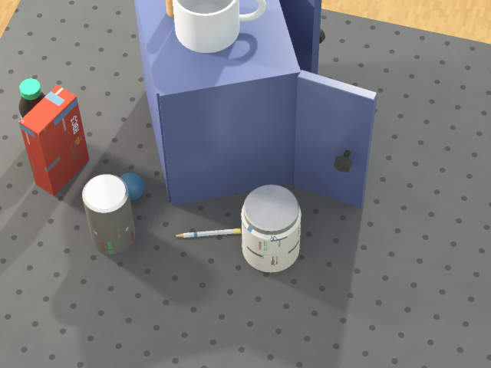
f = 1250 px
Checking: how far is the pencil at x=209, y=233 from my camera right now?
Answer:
Approx. 1.87 m.
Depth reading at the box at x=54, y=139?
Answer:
Approx. 1.83 m.
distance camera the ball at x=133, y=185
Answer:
Approx. 1.88 m.
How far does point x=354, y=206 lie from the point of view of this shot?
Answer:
Approx. 1.90 m.
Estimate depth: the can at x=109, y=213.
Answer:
Approx. 1.76 m.
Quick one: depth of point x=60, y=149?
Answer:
Approx. 1.86 m.
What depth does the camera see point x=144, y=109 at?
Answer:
Approx. 2.01 m.
